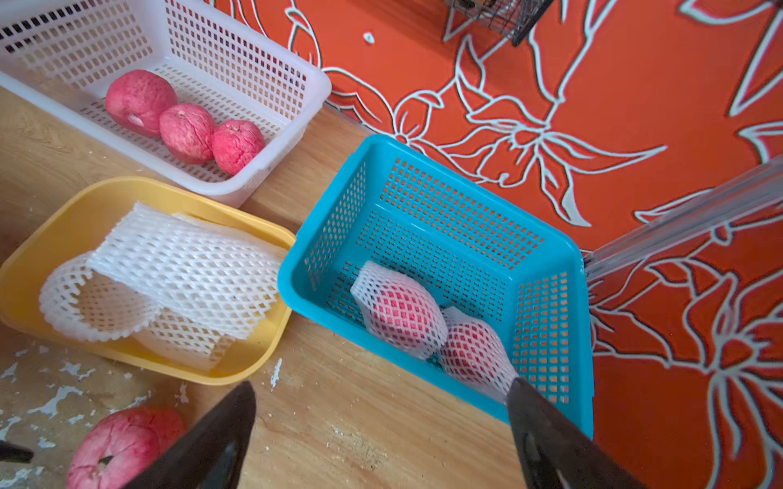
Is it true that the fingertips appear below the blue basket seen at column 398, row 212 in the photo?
yes
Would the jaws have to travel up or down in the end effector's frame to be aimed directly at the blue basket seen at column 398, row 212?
down
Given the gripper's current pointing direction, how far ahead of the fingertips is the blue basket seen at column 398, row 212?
36.7 centimeters
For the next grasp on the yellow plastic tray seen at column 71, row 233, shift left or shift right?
left
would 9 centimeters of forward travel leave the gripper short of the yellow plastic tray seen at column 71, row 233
yes
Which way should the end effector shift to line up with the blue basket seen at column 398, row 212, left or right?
right
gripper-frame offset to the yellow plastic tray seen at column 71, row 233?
left 32.7 centimeters, then down 3.5 centimeters, then forward 19.2 centimeters
